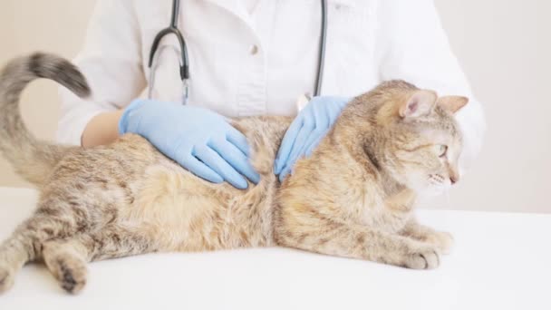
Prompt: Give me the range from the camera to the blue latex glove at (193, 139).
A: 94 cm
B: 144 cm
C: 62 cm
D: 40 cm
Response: A: 94 cm

